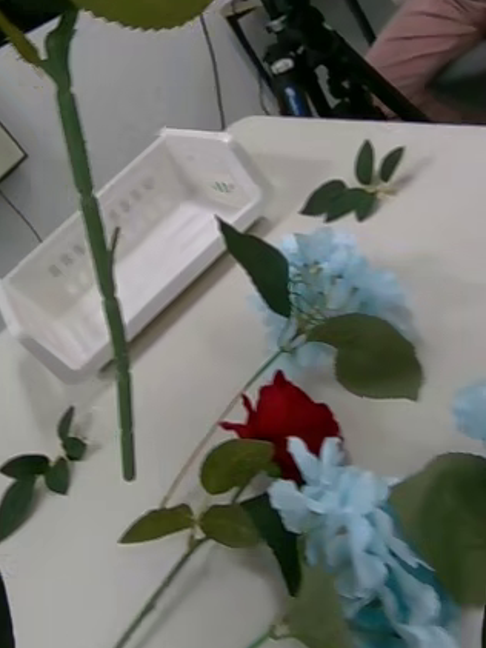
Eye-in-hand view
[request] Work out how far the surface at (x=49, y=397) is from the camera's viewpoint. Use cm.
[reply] Around 80.9 cm.
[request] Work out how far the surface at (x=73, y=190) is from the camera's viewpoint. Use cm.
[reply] Around 250.1 cm.
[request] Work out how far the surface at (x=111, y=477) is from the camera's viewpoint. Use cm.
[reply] Around 61.3 cm.
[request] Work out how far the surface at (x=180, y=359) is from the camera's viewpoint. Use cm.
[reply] Around 69.0 cm.
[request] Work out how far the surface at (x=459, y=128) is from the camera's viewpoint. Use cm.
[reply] Around 68.9 cm.
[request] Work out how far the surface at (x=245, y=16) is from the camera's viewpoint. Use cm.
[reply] Around 254.7 cm.
